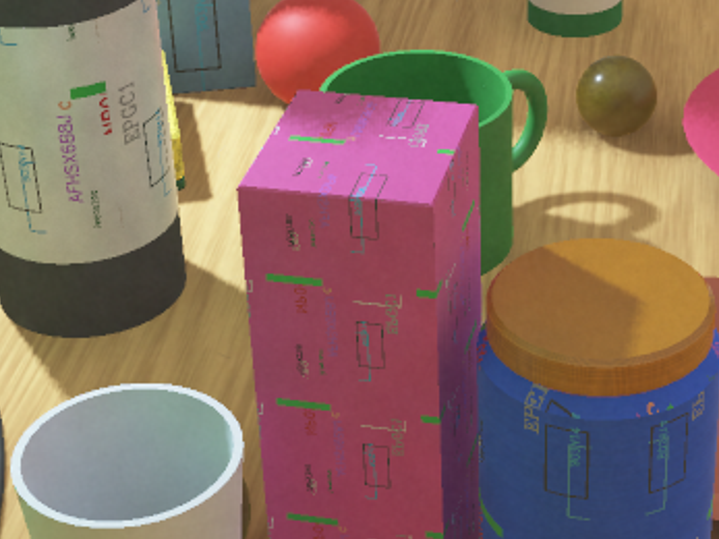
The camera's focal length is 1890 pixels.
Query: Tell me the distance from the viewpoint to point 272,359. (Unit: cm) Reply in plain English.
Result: Its depth is about 63.7 centimetres.
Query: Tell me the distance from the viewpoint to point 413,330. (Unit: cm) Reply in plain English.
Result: Its depth is about 61.6 centimetres.
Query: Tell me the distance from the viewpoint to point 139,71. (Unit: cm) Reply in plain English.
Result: Its depth is about 81.4 centimetres.
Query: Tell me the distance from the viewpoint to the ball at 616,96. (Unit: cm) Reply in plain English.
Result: Its depth is about 97.1 centimetres.
